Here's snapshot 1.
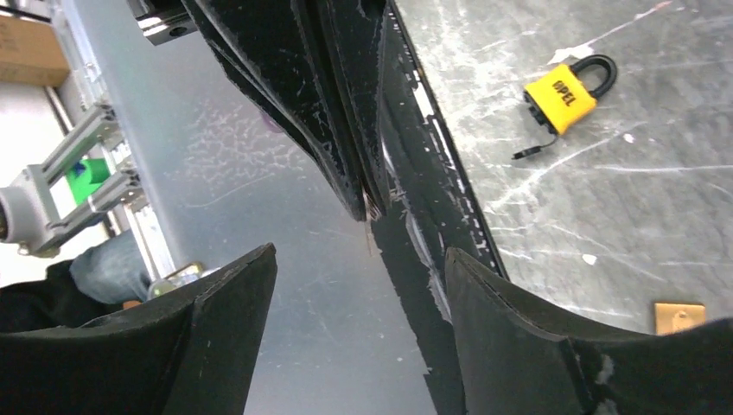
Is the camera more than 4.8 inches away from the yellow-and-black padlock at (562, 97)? Yes.
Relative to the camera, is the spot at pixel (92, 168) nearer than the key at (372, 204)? No.
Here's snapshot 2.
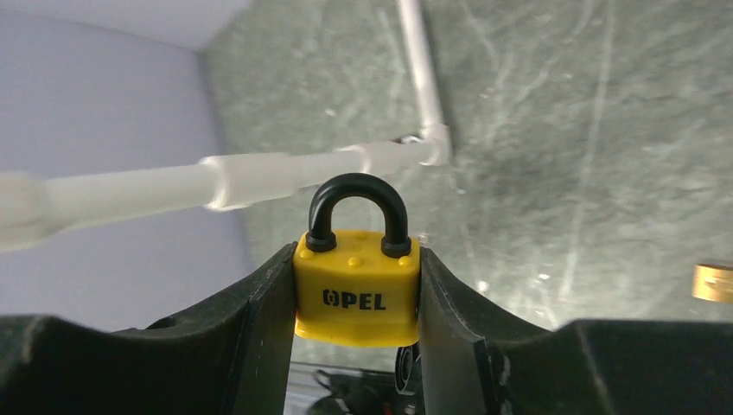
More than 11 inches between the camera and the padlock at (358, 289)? No.
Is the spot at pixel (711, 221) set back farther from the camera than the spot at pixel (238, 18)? No.
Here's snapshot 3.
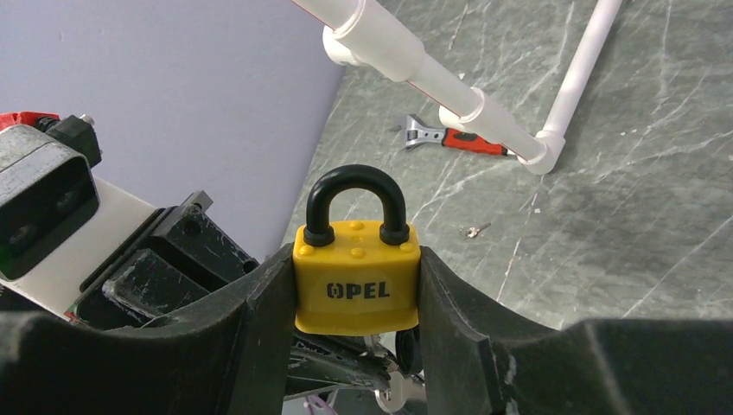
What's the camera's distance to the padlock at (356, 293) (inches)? 5.1 inches.
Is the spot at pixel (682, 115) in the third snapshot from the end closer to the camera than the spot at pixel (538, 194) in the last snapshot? Yes.
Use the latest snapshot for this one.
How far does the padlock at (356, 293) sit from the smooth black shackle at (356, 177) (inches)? 1.6 inches.
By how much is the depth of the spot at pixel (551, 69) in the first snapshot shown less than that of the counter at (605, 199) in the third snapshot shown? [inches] 3.3 inches.
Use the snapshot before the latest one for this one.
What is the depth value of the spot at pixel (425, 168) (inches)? 20.5 inches.
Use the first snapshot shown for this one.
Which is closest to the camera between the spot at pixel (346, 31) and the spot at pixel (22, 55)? The spot at pixel (346, 31).
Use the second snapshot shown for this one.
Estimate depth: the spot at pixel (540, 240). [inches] 17.3 inches.
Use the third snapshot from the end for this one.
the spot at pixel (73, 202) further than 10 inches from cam Yes.
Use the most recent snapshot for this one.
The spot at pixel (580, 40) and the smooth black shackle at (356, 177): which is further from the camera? The spot at pixel (580, 40).
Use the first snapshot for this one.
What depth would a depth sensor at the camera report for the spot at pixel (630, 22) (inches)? 11.4 inches.
